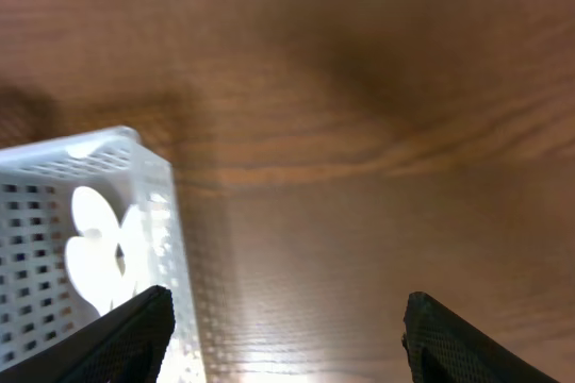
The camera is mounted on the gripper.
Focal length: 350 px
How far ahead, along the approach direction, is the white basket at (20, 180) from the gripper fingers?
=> approximately 7 in
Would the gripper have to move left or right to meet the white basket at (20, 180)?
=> left
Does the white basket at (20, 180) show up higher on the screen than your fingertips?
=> yes
